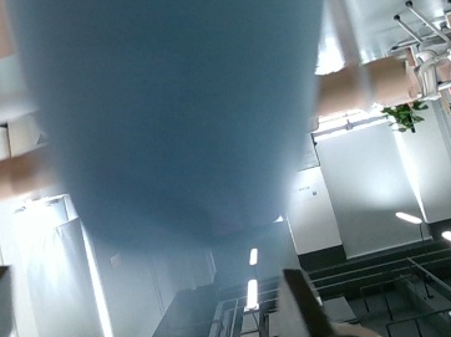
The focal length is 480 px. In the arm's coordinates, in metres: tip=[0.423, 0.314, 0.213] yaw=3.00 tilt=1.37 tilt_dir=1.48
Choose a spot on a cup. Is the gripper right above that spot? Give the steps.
Cup: at (161, 18)
Going straight down, the gripper lands: above the picture
Offset right in the picture ≈ 0.025 m
Offset up in the picture ≈ 0.060 m, ignoring height (the point only appears below the landing spot because of the viewpoint)
Picture right, in the arm's axes = (cos(yaw), sin(yaw)) = (cos(3.00), sin(3.00)) = (-0.990, 0.141)
Picture up, in the arm's axes = (-sin(yaw), cos(yaw)) = (-0.141, -0.990)
Move = offset right × picture right + offset up × picture up = 0.025 × (-0.990, 0.141) + 0.060 × (-0.141, -0.990) = (-0.033, -0.056) m
Target = tip + move = (0.423, 0.314) + (-0.033, -0.056) = (0.390, 0.258) m
Length of the move = √((-0.033)² + (-0.056)²) = 0.065 m
Lined up (within 0.02 m)? 0.065 ≥ 0.02, so no
